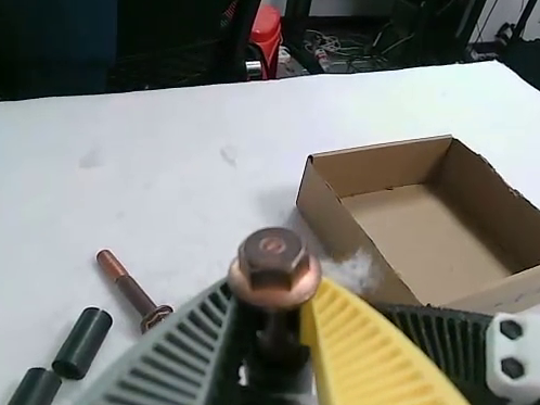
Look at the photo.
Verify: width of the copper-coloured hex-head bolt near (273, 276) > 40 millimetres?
no
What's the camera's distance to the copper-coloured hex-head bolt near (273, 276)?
9.8 centimetres
